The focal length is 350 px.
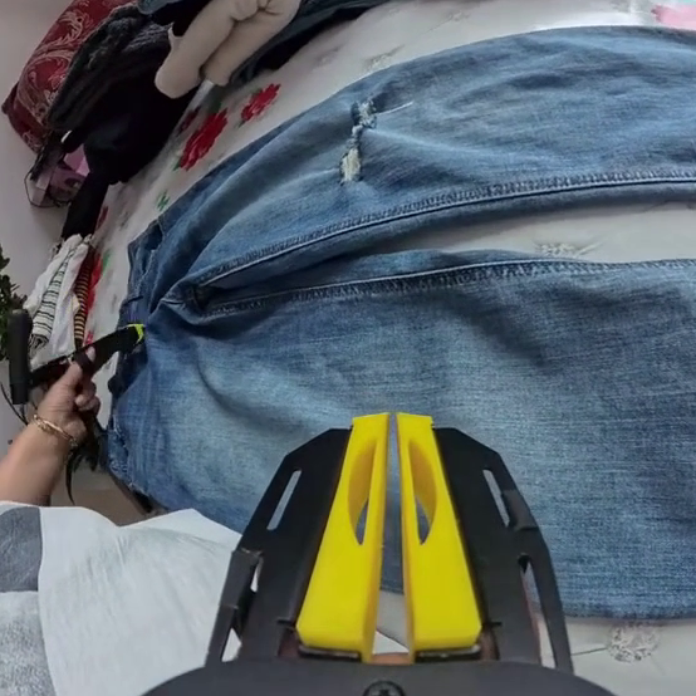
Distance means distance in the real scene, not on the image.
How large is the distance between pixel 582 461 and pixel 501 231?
18.2 cm

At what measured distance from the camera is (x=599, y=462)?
0.172m

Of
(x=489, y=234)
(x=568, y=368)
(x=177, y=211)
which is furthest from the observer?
(x=177, y=211)

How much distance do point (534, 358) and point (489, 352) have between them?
0.104 feet

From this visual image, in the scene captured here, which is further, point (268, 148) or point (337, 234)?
point (268, 148)

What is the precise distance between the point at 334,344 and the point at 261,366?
95mm

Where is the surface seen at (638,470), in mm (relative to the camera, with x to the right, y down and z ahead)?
(172, 63, 155)

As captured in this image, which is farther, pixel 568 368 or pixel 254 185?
pixel 254 185

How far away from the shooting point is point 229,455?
0.352 meters

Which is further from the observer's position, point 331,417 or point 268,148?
point 268,148

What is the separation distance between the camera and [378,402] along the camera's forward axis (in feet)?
0.903

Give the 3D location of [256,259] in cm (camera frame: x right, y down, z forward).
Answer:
(-9.1, -9.1, 35.0)

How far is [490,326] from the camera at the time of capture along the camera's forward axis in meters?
0.235

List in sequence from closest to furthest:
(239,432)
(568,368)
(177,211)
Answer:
(568,368)
(239,432)
(177,211)

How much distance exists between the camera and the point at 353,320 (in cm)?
31.0

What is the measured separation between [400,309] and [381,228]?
74mm

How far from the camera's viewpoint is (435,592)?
2.22 inches

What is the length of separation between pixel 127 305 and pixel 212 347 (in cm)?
32.4

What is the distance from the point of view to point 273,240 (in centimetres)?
35.2

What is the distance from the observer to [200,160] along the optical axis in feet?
2.222

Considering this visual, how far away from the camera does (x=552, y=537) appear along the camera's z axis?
0.574 feet

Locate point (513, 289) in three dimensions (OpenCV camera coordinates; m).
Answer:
(0.110, -0.043, 0.225)

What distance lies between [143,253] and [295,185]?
0.406m
